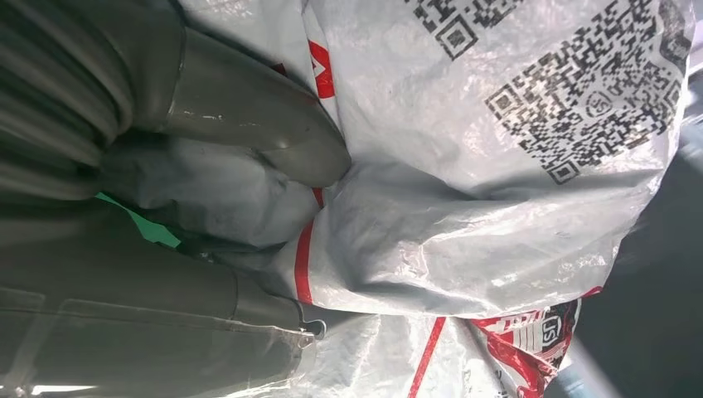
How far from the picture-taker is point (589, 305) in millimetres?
201

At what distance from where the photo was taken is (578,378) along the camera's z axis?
0.615 feet
